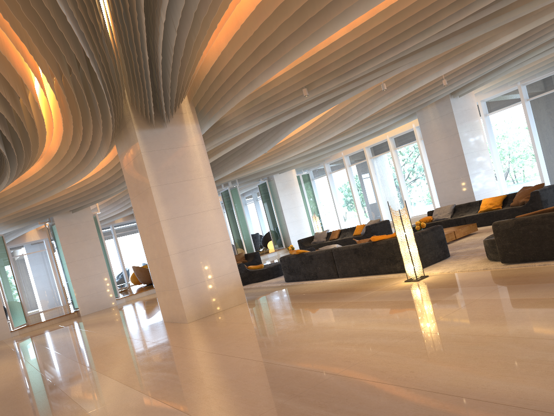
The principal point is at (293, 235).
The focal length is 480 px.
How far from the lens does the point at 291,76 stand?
881 cm

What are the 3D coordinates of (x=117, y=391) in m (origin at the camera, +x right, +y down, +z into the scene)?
(-1.87, 1.66, 5.09)

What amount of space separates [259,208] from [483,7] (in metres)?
21.6

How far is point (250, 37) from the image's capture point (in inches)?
268

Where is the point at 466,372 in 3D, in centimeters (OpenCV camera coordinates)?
(115, 91, 319)

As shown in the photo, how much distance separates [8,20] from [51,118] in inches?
152

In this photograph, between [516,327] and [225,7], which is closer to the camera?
[516,327]

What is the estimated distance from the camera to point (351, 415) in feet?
9.86

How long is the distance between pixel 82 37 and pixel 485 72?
9.56 meters

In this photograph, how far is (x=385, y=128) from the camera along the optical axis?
16.9 m

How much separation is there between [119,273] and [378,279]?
1983 centimetres

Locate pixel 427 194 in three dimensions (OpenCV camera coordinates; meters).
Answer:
(5.13, -1.57, 18.37)

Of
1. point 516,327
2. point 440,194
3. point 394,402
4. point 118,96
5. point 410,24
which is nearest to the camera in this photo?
point 394,402

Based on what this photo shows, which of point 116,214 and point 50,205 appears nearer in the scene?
point 50,205

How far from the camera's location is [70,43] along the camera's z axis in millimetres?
5003

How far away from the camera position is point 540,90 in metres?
14.3

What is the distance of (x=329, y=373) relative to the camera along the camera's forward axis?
389 centimetres

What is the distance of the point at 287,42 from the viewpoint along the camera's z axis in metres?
6.70

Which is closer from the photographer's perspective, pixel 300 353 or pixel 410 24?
pixel 300 353

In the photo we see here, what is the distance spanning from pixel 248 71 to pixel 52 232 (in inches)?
491

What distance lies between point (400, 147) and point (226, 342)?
1445 centimetres

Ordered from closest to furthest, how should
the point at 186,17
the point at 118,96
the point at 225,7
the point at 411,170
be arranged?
the point at 186,17 < the point at 225,7 < the point at 118,96 < the point at 411,170

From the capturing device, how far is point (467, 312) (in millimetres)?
4587
